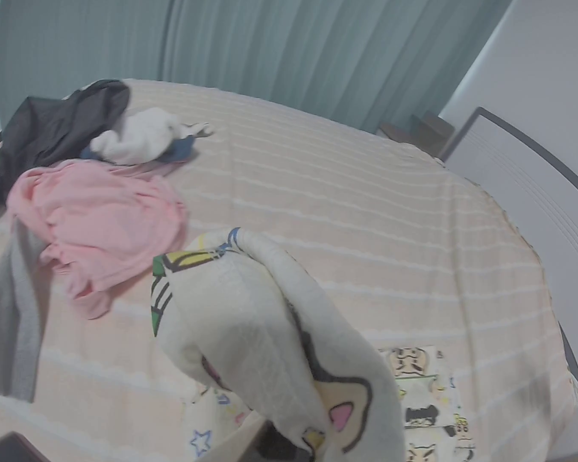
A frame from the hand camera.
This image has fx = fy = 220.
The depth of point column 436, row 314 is 34 centimetres.
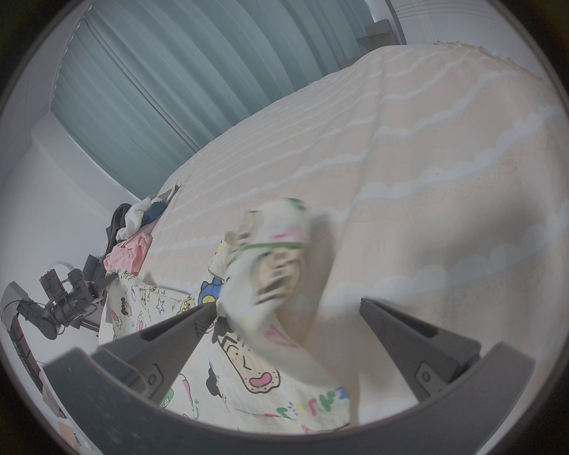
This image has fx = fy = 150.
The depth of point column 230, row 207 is 25 centimetres.
